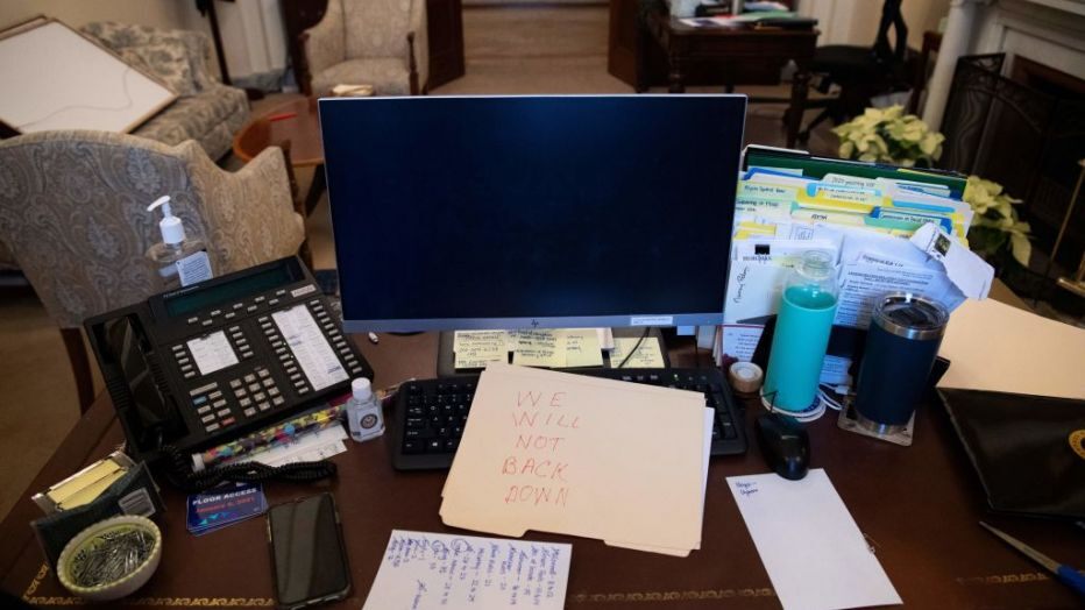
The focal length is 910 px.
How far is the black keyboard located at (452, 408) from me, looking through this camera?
112.9 centimeters
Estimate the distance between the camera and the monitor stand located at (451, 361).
124.4 centimeters
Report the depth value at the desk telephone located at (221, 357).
112.6 centimeters
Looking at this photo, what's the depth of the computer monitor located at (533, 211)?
111.9 centimeters
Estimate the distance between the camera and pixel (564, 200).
111.4 centimeters
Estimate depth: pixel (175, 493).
104.6 centimeters
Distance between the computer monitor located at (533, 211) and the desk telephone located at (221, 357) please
42.4 centimeters
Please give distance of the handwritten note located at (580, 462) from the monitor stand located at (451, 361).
27.6 centimeters
